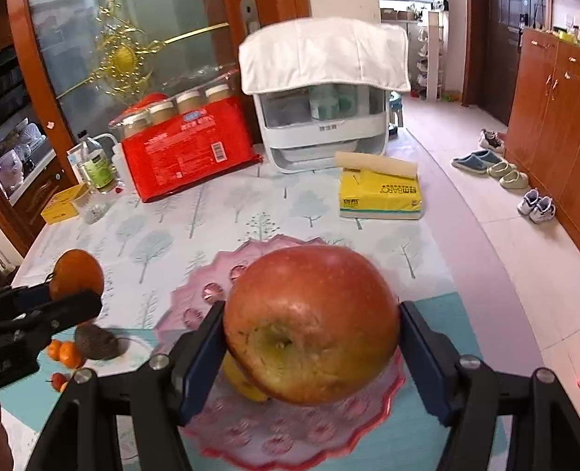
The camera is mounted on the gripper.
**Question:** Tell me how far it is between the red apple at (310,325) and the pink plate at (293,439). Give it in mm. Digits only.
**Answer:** 216

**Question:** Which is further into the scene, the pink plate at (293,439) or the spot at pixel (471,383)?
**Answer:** pink plate at (293,439)

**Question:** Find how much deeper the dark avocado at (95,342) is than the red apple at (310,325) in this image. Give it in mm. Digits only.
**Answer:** 242

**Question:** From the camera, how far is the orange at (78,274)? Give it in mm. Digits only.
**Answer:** 144

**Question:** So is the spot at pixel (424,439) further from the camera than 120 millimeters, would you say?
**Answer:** Yes.

